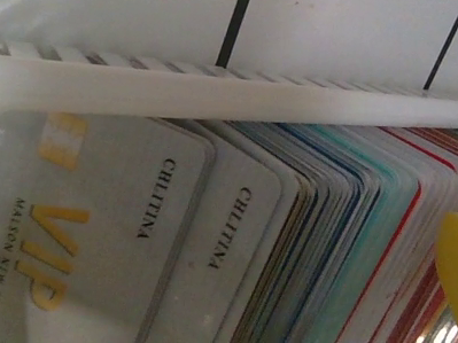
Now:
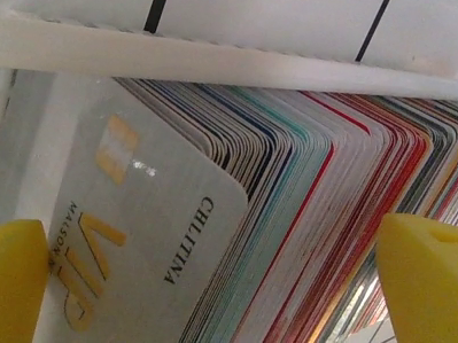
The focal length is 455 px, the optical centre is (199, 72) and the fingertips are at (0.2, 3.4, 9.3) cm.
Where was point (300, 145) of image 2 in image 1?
[388, 184]
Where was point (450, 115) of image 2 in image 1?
out of view
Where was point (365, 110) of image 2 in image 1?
[446, 145]
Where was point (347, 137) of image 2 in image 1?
[434, 175]
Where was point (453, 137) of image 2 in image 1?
out of view
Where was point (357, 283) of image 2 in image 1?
[439, 326]
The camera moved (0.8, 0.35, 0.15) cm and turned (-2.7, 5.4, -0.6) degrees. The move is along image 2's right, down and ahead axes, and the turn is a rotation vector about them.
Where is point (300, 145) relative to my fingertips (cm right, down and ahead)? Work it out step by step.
In image 1: (388, 184)
Lens distortion: small
Without the rotation = (388, 184) rotated by (2.7, -5.4, 0.6) degrees = (337, 160)
Parallax in x = 337 - 300 = 37 px
Pixels from centre = 337 - 199 = 138 px
Depth = (focal length × move right - pixels from centre × move ahead) / parallax = (455 × 0.8 - 138 × 0.15) / 37 = (364 - 20.7) / 37 = 343.3 / 37 = 9.3 cm
Right of the camera = (x - centre x) × depth / focal length = (300 - 199) × 9.3 / 455 = 2.1 cm
Down from the camera = (y - centre y) × depth / focal length = (145 - 72) × 9.3 / 455 = 1.5 cm
Offset = (right, down, depth) - fingertips = (2.1, 1.5, 9.3) - (0.2, 3.4, 9.3) = (1.9, -1.9, 0.0) cm
Is that point where the fingertips would close? maybe
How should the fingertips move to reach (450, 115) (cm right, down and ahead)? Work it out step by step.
In image 1: out of view, so can't triangulate
Depth by eye ≈ 14.4 cm
Right of the camera = (x - centre x) × depth / focal length = (450 - 199) × 14.4 / 455 = 7.9 cm
Down from the camera = (y - centre y) × depth / focal length = (115 - 72) × 14.4 / 455 = 1.4 cm
Offset = (right, down, depth) - fingertips = (7.9, 1.4, 14.4) - (0.2, 3.4, 9.3) = (7.7, -2.0, 5.1) cm
Is that point where the fingertips would close? no
